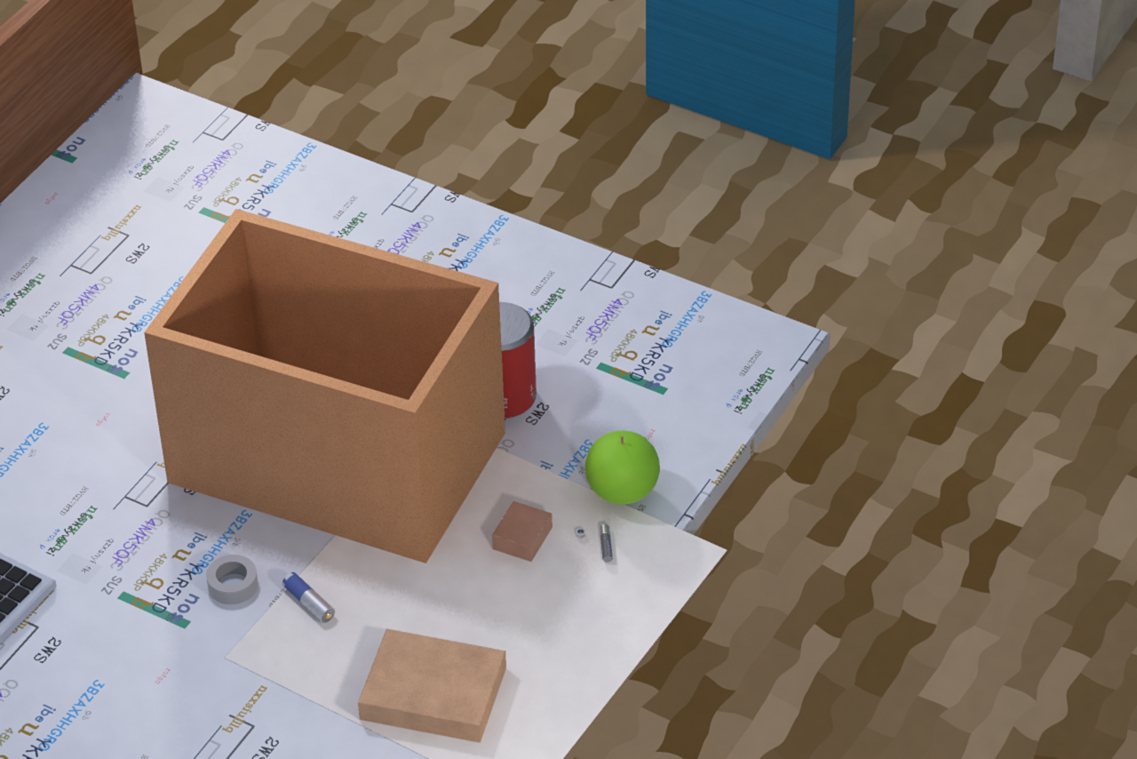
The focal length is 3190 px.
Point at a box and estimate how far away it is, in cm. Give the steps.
Position in the image: (433, 685)
Edge pixels: (370, 673), (495, 697)
Size in the image = sqrt((495 - 370)^2 + (697 - 673)^2) = 127 px
True size ≈ 12.7 cm
Distance from the camera = focal length * true size / size in the image = 3190 * 12.7 / 127 = 319.0 cm
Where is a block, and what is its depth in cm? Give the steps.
Position in the image: (522, 531)
Edge pixels: (513, 556), (530, 507)
Size in the image = sqrt((530 - 513)^2 + (556 - 507)^2) = 52 px
True size ≈ 5.6 cm
Distance from the camera = focal length * true size / size in the image = 3190 * 5.6 / 52 = 343.5 cm
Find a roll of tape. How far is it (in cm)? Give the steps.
Position in the image: (228, 568)
Edge pixels: (207, 583), (257, 575)
Size in the image = sqrt((257 - 207)^2 + (583 - 575)^2) = 51 px
True size ≈ 5.1 cm
Distance from the camera = focal length * true size / size in the image = 3190 * 5.1 / 51 = 319.0 cm
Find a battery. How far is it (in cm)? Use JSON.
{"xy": [606, 543], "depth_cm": 326.7}
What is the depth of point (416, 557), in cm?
326.6
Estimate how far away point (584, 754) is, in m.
3.98
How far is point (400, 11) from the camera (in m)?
5.04
